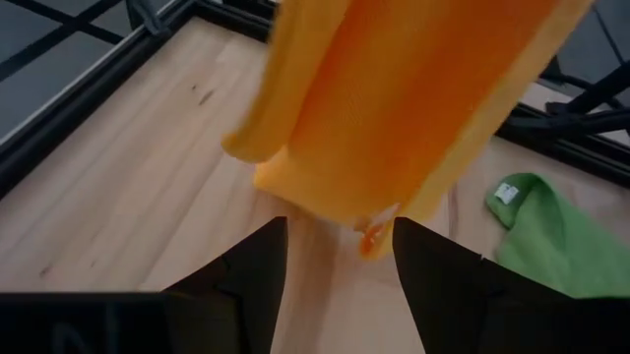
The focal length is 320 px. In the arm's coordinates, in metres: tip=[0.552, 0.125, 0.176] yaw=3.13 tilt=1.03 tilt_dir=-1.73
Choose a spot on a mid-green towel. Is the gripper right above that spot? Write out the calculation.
Mid-green towel: pixel (558, 250)
Going straight down, the gripper lands at: (277, 341)
Offset right in the picture ≈ 0.290 m
Offset up in the picture ≈ 0.096 m
Picture right, in the arm's axes = (cos(yaw), sin(yaw)) = (cos(3.13), sin(3.13)) = (-1.000, 0.012)
Picture up, in the arm's axes = (-sin(yaw), cos(yaw)) = (-0.012, -1.000)
Move = offset right × picture right + offset up × picture up = 0.290 × (-1.000, 0.012) + 0.096 × (-0.012, -1.000) = (-0.291, -0.093) m
New position = tip + move = (0.552, 0.125) + (-0.291, -0.093) = (0.261, 0.032) m
Length of the move = √((-0.291)² + (-0.093)²) = 0.305 m
Lined up (within 0.02 m)? 0.305 ≥ 0.02, so no
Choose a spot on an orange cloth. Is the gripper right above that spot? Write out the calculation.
Orange cloth: pixel (411, 65)
Going straight down, the gripper lands at: (277, 341)
Offset right in the picture ≈ 0.026 m
Offset up in the picture ≈ 0.072 m
Picture right, in the arm's axes = (cos(yaw), sin(yaw)) = (cos(3.13), sin(3.13)) = (-1.000, 0.012)
Picture up, in the arm's axes = (-sin(yaw), cos(yaw)) = (-0.012, -1.000)
Move = offset right × picture right + offset up × picture up = 0.026 × (-1.000, 0.012) + 0.072 × (-0.012, -1.000) = (-0.027, -0.072) m
New position = tip + move = (0.552, 0.125) + (-0.027, -0.072) = (0.525, 0.053) m
Length of the move = √((-0.027)² + (-0.072)²) = 0.077 m
Lined up (within 0.02 m)? 0.077 ≥ 0.02, so no
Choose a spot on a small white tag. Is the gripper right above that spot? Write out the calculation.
Small white tag: pixel (506, 192)
Going straight down, the gripper lands at: (277, 341)
Offset right in the picture ≈ 0.257 m
Offset up in the picture ≈ 0.169 m
Picture right, in the arm's axes = (cos(yaw), sin(yaw)) = (cos(3.13), sin(3.13)) = (-1.000, 0.012)
Picture up, in the arm's axes = (-sin(yaw), cos(yaw)) = (-0.012, -1.000)
Move = offset right × picture right + offset up × picture up = 0.257 × (-1.000, 0.012) + 0.169 × (-0.012, -1.000) = (-0.259, -0.166) m
New position = tip + move = (0.552, 0.125) + (-0.259, -0.166) = (0.293, -0.041) m
Length of the move = √((-0.259)² + (-0.166)²) = 0.308 m
Lined up (within 0.02 m)? 0.308 ≥ 0.02, so no
